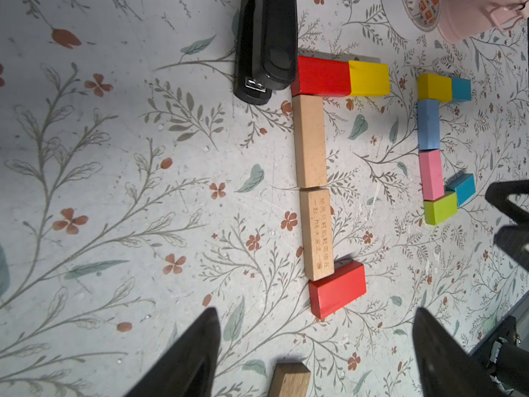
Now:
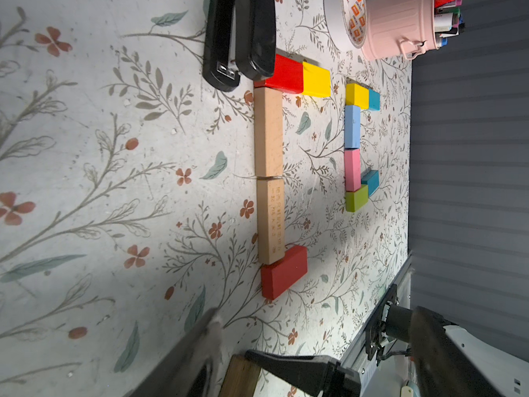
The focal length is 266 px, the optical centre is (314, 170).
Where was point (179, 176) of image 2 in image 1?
[213, 190]
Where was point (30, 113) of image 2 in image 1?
[82, 145]
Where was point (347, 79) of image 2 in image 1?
[418, 70]
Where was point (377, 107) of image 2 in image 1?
[468, 97]
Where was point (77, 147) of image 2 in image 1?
[119, 170]
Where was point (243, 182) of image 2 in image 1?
[284, 193]
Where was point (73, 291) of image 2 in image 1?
[119, 291]
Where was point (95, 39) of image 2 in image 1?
[131, 76]
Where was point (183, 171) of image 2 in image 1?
[216, 186]
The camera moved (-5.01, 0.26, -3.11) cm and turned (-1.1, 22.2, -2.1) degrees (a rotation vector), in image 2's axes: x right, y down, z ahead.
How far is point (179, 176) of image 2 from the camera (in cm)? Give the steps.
In image 1: (213, 190)
Lens distortion: small
Corrected for the turn = (213, 190) rotated by (1.1, -22.2, 2.1) degrees = (65, 183)
Parallax in x = 65 − 179 = -114 px
Pixels from centre = 65 − 314 = -249 px
Depth = (focal length × move right − pixels from centre × move ahead) ÷ parallax = (266 × (-5.01) − (-249) × (-3.11)) ÷ (-114) = (-1332.66 − 774.39) ÷ (-114) = -2107.05 ÷ (-114) = 18.5 cm
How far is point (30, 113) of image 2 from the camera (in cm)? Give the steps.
In image 1: (82, 145)
Lens distortion: small
Corrected for the turn = (82, 145) rotated by (1.1, -22.2, 2.1) degrees = (-214, 104)
Parallax in x = -214 − 30 = -244 px
Pixels from centre = -214 − 314 = -528 px
Depth = (focal length × move right − pixels from centre × move ahead) ÷ parallax = (266 × (-5.01) − (-528) × (-3.11)) ÷ (-244) = (-1332.66 − 1642.08) ÷ (-244) = -2974.74 ÷ (-244) = 12.2 cm
